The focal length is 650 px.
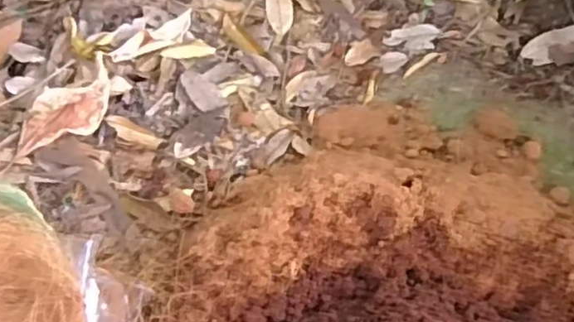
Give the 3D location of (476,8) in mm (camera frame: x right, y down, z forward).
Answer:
(320, -256, 1131)

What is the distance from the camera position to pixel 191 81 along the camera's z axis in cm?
106.6

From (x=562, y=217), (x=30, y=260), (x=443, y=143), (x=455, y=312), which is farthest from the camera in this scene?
(x=443, y=143)

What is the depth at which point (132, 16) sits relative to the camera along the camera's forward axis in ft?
3.65

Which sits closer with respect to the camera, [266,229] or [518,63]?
[266,229]

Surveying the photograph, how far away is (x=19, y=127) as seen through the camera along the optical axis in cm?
101.4

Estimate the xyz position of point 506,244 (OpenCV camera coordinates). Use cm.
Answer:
(28.2, 10.8, 83.4)

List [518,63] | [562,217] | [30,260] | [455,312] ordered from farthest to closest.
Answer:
[518,63], [562,217], [455,312], [30,260]

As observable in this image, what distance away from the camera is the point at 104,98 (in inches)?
39.91

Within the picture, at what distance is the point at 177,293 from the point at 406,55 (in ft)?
1.85

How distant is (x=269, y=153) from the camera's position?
0.99 m

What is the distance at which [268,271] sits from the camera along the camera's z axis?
2.704 feet

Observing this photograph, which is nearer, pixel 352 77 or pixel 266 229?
pixel 266 229

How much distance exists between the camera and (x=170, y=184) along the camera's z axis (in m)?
0.97

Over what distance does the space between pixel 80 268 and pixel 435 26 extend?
2.448 feet

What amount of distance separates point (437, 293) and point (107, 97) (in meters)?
0.58

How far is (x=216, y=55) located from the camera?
3.634ft

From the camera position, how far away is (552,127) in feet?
3.37

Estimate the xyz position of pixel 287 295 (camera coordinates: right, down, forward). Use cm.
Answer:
(0.0, 17.4, 81.9)

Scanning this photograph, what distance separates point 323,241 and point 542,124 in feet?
1.40

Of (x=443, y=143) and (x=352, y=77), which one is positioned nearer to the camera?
(x=443, y=143)

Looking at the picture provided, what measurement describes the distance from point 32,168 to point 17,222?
1.049 ft

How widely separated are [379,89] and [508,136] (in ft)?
0.71
